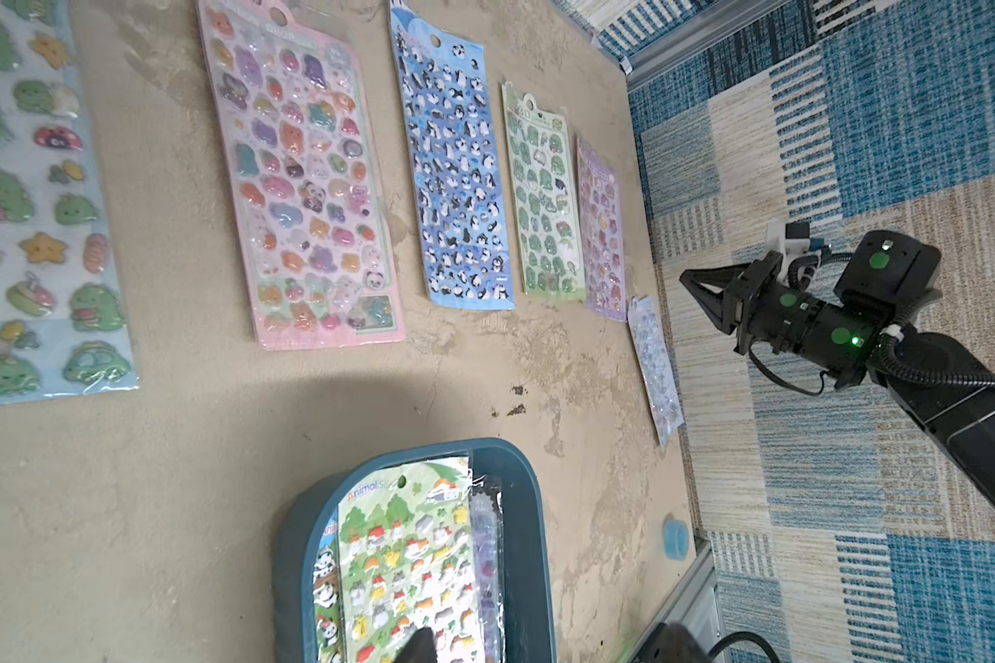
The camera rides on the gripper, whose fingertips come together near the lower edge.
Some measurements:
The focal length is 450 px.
To line the gripper up with the teal storage box at (496, 457), it needs to move 4.0 centimetres left.
The z-distance from the camera to the teal storage box at (496, 457) is 31.1 centimetres.
